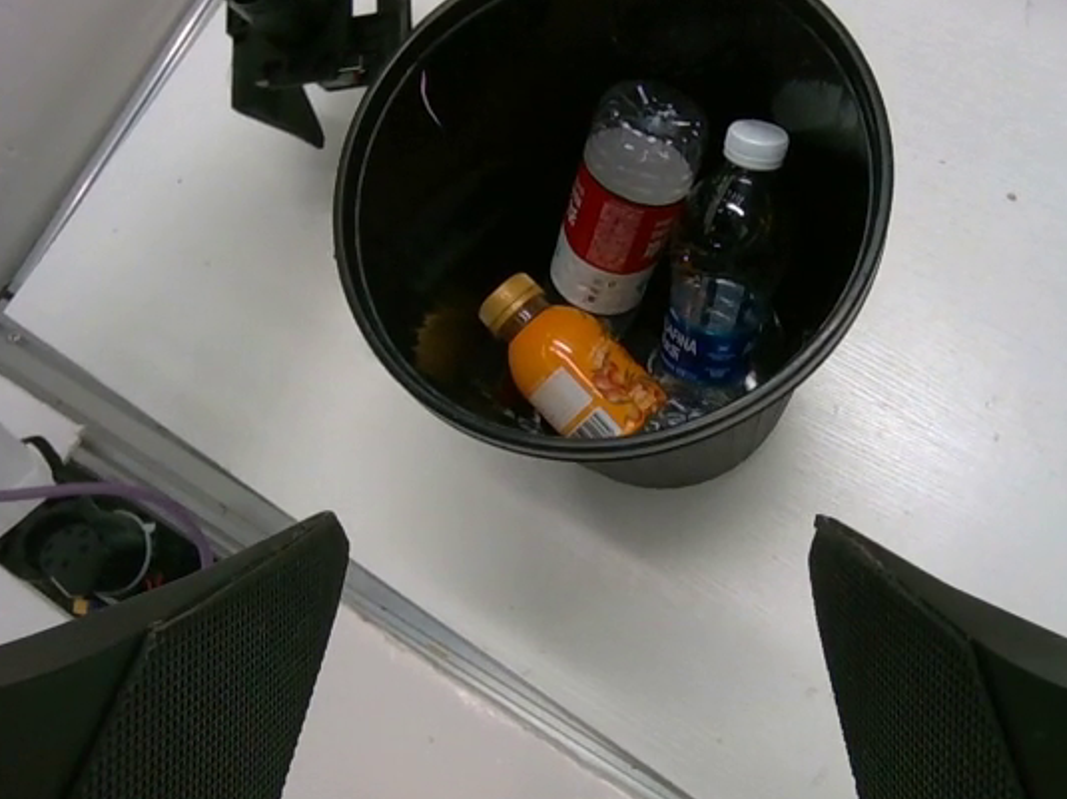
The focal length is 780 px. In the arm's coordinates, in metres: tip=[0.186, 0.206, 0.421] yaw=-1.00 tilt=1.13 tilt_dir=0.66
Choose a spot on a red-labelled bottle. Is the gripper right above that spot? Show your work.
Red-labelled bottle: pixel (625, 202)
Going straight down, the gripper lands at: (710, 600)
Error right in the image ~ -0.031 m
Error up in the image ~ 0.208 m
Image right, in the arm's axes = (cos(yaw), sin(yaw)) = (cos(-1.00), sin(-1.00)) = (0.540, -0.841)
Image up, in the arm's axes = (-sin(yaw), cos(yaw)) = (0.841, 0.540)
Move = error right * image right + error up * image up = -0.031 * (0.540, -0.841) + 0.208 * (0.841, 0.540) = (0.158, 0.138) m
New position = tip + move = (0.186, 0.206) + (0.158, 0.138) = (0.344, 0.344) m
Distance to move = sqrt(0.158**2 + 0.138**2) = 0.210 m
Lined up (within 0.02 m)? 0.210 >= 0.02, so no
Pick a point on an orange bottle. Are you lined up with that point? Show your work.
Orange bottle: pixel (569, 367)
Going straight down, the gripper lands at: (710, 600)
Error right in the image ~ -0.073 m
Error up in the image ~ 0.132 m
Image right, in the arm's axes = (cos(yaw), sin(yaw)) = (cos(-1.00), sin(-1.00)) = (0.540, -0.841)
Image up, in the arm's axes = (-sin(yaw), cos(yaw)) = (0.841, 0.540)
Move = error right * image right + error up * image up = -0.073 * (0.540, -0.841) + 0.132 * (0.841, 0.540) = (0.072, 0.133) m
New position = tip + move = (0.186, 0.206) + (0.072, 0.133) = (0.258, 0.339) m
Distance to move = sqrt(0.072**2 + 0.133**2) = 0.151 m
Lined up (within 0.02 m)? 0.151 >= 0.02, so no
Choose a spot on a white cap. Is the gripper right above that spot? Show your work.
White cap: pixel (756, 144)
Going straight down, the gripper lands at: (710, 600)
Error right in the image ~ 0.041 m
Error up in the image ~ 0.215 m
Image right, in the arm's axes = (cos(yaw), sin(yaw)) = (cos(-1.00), sin(-1.00)) = (0.540, -0.841)
Image up, in the arm's axes = (-sin(yaw), cos(yaw)) = (0.841, 0.540)
Move = error right * image right + error up * image up = 0.041 * (0.540, -0.841) + 0.215 * (0.841, 0.540) = (0.203, 0.082) m
New position = tip + move = (0.186, 0.206) + (0.203, 0.082) = (0.389, 0.288) m
Distance to move = sqrt(0.203**2 + 0.082**2) = 0.219 m
Lined up (within 0.02 m)? 0.219 >= 0.02, so no
